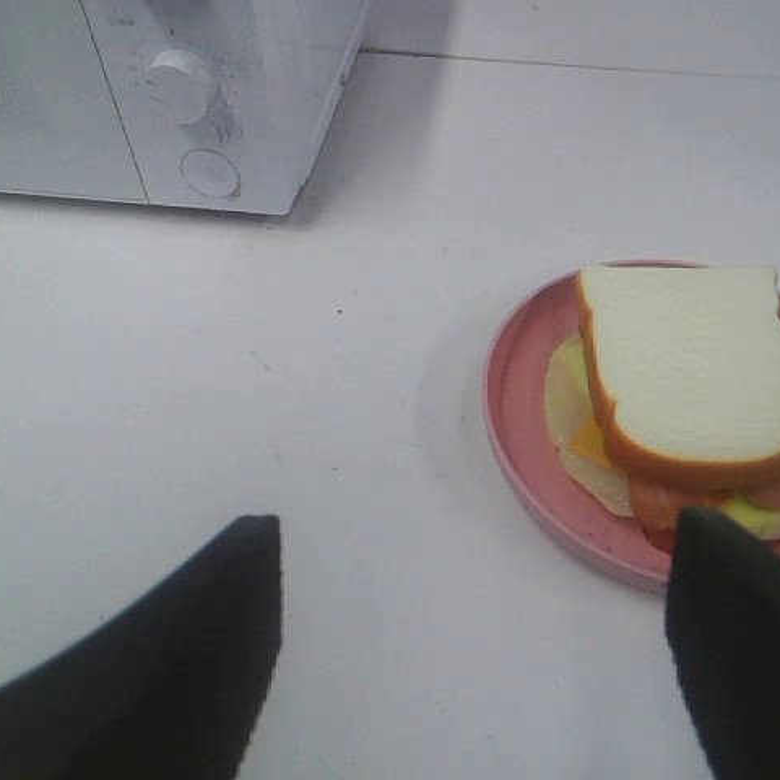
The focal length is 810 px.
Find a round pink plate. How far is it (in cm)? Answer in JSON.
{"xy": [606, 540], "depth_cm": 39.1}
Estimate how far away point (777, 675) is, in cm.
8.6
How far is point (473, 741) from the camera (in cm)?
33.8
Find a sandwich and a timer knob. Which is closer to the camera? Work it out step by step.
Sandwich: pixel (678, 405), depth ≈ 38.6 cm
Timer knob: pixel (179, 80), depth ≈ 43.7 cm
Depths: 38.6 < 43.7
Closer to the camera: sandwich
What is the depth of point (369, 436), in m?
0.436
